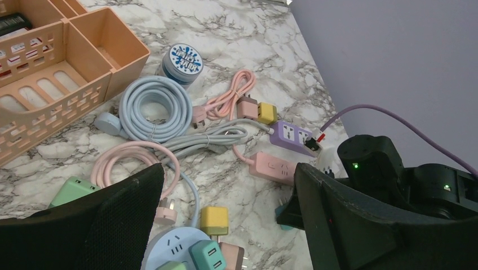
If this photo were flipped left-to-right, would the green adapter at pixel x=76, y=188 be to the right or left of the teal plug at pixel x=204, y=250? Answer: right
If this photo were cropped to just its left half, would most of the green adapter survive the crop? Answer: yes
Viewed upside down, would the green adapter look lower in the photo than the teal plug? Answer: yes
